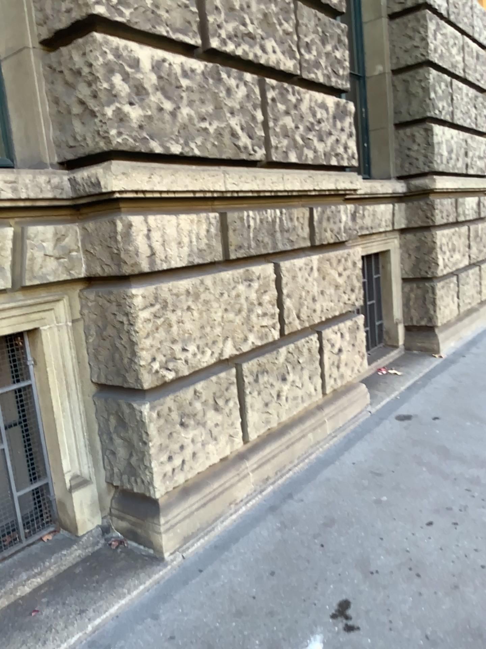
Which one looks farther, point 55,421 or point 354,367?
point 354,367

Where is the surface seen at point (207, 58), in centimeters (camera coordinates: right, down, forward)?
(-17, -127, 262)

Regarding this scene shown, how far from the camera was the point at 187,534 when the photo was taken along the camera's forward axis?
2.58 meters

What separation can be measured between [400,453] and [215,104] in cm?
235

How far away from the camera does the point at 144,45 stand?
234cm

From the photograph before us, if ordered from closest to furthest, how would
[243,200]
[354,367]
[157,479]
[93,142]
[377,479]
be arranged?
[93,142]
[157,479]
[243,200]
[377,479]
[354,367]

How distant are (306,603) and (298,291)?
5.76 feet

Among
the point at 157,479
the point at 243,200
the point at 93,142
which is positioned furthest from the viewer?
the point at 243,200

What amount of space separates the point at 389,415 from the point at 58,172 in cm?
293

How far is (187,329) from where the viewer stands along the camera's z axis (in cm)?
256

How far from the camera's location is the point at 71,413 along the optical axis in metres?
2.46

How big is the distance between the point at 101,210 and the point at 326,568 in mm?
1856

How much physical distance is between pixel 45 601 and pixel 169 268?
1519 millimetres

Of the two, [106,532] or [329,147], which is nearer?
[106,532]

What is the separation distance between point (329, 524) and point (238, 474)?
54cm

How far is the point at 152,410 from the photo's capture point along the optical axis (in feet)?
7.85

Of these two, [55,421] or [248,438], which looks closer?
[55,421]

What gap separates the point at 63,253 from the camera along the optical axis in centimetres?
233

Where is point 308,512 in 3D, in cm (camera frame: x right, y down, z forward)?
(35, 102, 281)

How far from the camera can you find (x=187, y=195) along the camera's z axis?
2547 millimetres

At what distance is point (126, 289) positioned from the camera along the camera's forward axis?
243cm

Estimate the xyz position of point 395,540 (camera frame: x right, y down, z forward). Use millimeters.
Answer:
(721, 1047, 2516)

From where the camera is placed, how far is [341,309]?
376cm
